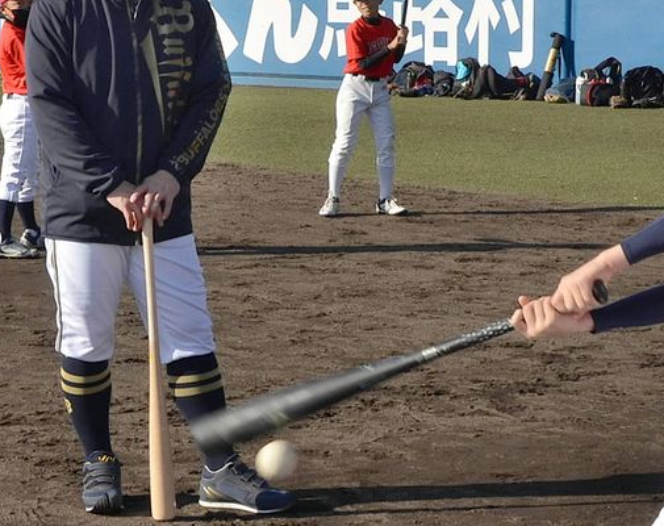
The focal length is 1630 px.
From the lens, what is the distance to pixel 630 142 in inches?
781

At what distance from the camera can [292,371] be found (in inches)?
347

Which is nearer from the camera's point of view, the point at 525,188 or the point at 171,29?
the point at 171,29

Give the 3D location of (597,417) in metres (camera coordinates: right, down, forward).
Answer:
(1.28, 0.75, 7.87)

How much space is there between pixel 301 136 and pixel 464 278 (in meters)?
9.90

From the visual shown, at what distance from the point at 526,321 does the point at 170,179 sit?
7.88 feet

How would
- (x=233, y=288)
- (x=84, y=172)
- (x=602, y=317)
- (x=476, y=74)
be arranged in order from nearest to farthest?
(x=602, y=317) < (x=84, y=172) < (x=233, y=288) < (x=476, y=74)

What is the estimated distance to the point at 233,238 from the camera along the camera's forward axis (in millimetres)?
13342

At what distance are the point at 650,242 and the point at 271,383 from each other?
15.8 feet

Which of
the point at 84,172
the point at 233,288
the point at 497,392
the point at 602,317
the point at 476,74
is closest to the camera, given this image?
the point at 602,317

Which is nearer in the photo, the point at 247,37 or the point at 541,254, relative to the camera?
the point at 541,254

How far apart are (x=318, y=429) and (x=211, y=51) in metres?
2.05

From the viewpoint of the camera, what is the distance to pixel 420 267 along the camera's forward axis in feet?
39.2

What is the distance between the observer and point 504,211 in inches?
575

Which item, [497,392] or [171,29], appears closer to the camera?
[171,29]

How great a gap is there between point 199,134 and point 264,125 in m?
16.0

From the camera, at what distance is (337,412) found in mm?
8050

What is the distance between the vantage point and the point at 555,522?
6.34 meters

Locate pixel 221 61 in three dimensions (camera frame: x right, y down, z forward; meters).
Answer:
(-0.45, -0.82, 6.62)

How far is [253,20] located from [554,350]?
2135 cm

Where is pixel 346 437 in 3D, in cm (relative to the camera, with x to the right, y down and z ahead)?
(7, 81, 759)

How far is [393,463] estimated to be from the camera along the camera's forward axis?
7.14 meters

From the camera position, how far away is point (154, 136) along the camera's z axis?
252 inches
